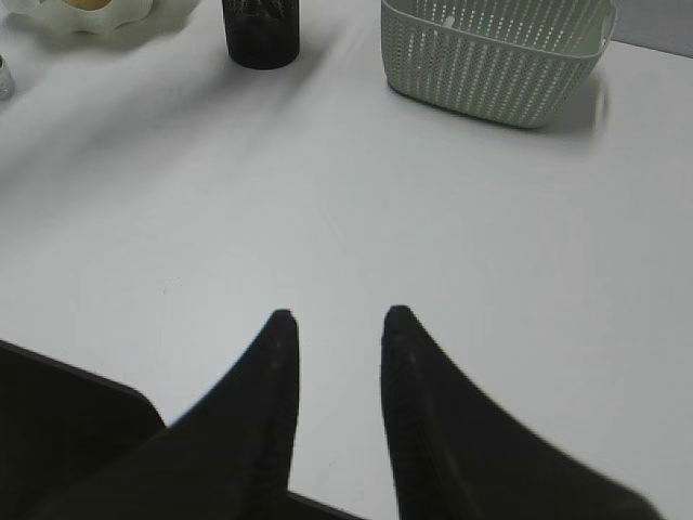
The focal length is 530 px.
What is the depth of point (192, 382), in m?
0.343
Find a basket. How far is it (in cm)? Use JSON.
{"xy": [506, 62], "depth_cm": 46.4}
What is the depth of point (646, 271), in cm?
42.4
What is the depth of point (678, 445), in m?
0.340
